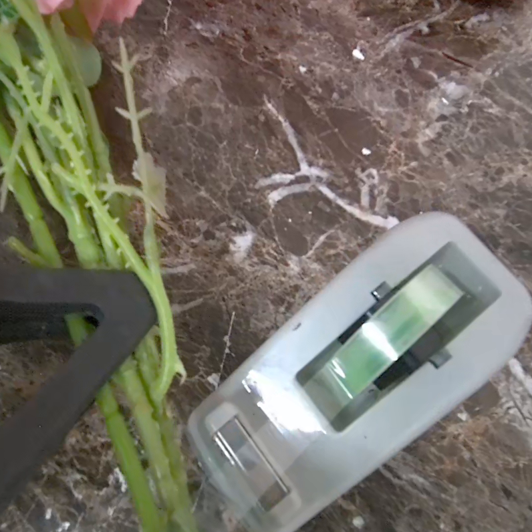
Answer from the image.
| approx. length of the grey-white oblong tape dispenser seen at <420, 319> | 12 centimetres |
